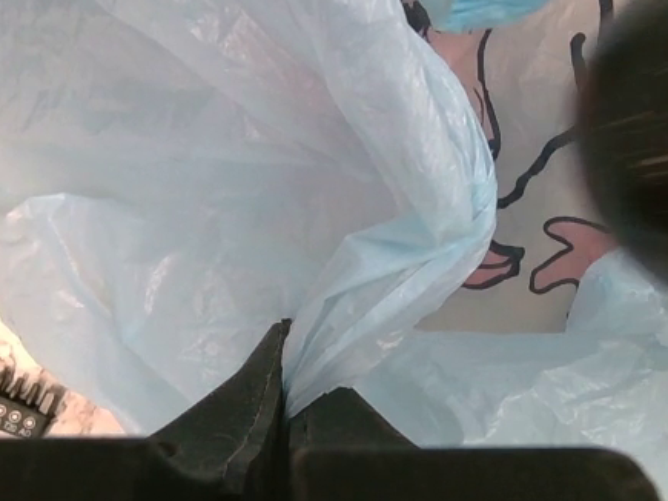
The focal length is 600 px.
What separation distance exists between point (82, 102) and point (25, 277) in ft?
0.251

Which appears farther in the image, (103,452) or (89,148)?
(89,148)

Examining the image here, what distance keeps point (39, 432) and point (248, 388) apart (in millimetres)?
209

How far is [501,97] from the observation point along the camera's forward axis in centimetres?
27.3

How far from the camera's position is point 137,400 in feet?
0.813

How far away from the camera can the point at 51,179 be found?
247 mm

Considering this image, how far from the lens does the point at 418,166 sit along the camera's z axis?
0.120 meters

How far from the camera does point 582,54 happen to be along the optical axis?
0.269 m

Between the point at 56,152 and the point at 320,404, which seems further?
the point at 56,152

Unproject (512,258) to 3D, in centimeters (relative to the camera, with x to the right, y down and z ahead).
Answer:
(8.1, 0.4, 27.7)

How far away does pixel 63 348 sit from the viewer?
9.88 inches

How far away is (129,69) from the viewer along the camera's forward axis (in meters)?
0.245

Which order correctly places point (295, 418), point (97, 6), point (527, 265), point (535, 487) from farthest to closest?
point (527, 265) > point (97, 6) > point (295, 418) > point (535, 487)

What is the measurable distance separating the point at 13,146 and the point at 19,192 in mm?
20

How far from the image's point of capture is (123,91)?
0.808ft

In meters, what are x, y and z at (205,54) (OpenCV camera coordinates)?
(-0.051, -0.077, 0.238)

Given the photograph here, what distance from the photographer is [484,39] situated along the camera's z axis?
0.884 ft

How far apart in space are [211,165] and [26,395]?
0.136 m

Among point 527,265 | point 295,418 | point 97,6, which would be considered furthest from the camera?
point 527,265

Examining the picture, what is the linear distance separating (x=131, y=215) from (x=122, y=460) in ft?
0.749

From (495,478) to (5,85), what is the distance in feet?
0.894

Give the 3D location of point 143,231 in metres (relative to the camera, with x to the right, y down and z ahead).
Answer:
(-0.079, -0.008, 0.247)

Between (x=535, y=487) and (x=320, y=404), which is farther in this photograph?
(x=320, y=404)
